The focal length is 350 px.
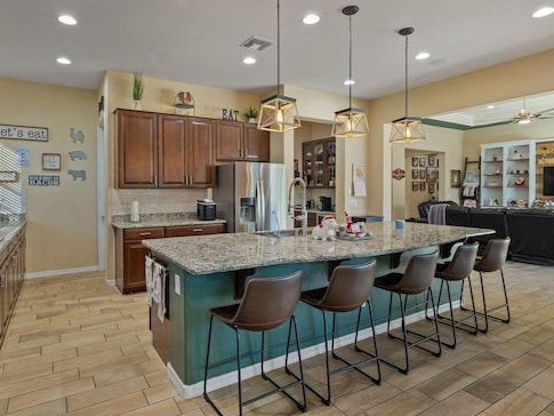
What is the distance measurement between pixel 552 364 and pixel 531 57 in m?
3.55

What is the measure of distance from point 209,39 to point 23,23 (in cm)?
179

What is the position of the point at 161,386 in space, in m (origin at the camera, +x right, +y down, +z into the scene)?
(-0.80, 1.22, 2.36)

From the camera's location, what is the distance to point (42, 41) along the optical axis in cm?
344

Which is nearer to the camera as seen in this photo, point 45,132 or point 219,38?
point 219,38

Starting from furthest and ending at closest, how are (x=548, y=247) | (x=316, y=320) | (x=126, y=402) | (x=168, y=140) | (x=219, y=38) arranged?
(x=548, y=247) → (x=168, y=140) → (x=219, y=38) → (x=316, y=320) → (x=126, y=402)

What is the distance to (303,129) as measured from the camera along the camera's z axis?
8470 millimetres

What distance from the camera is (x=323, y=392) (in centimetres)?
237

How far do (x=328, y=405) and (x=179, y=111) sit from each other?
4.19 metres

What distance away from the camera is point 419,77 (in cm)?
521

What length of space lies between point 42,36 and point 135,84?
1.26m

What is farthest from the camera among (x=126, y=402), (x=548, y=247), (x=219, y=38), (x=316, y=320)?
(x=548, y=247)

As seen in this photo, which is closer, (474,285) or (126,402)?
(126,402)

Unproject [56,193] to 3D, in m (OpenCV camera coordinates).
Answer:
(-3.37, -0.22, 5.00)

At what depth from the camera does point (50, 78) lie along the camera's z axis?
15.0 ft

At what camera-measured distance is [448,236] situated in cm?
341

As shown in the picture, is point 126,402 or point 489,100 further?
point 489,100

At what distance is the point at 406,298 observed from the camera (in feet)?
11.0

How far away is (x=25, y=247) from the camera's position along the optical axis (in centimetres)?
458

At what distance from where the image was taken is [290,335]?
2.71 m

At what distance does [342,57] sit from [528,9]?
1.80m

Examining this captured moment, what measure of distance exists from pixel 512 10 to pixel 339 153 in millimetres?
3373

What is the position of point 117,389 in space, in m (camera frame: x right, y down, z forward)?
(-1.09, 1.23, 2.31)
